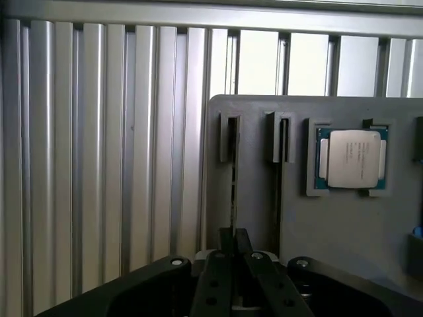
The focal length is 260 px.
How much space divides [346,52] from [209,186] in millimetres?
151

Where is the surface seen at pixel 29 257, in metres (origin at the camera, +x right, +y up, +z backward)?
(-0.149, -0.079, -0.212)

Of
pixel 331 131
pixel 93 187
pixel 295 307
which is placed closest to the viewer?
pixel 295 307

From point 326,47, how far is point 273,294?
0.637 ft

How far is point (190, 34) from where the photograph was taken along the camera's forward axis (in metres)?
0.20

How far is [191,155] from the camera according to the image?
20.6 cm

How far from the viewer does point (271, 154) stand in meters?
0.18

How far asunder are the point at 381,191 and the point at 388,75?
9.3 cm

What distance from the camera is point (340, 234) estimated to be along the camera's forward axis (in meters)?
0.20

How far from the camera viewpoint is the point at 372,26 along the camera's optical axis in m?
0.20

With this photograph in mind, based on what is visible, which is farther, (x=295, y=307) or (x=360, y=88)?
(x=360, y=88)

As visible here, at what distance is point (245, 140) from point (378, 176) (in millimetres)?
101

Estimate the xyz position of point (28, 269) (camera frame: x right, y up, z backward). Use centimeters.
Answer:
(-15.0, -8.9, -21.2)

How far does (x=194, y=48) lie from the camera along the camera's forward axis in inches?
7.93

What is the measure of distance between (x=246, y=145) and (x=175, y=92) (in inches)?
2.74

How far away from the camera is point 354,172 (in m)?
0.19

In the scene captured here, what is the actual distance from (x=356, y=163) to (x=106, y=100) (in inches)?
7.67

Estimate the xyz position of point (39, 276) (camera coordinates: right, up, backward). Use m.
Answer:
(-0.140, -0.094, -0.211)

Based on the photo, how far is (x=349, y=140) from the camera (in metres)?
0.19

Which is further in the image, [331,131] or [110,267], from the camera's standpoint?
[110,267]

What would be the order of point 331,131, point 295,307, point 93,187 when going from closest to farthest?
1. point 295,307
2. point 331,131
3. point 93,187

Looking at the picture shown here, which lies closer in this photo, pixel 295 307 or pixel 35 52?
pixel 295 307

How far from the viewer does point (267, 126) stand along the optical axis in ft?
0.64
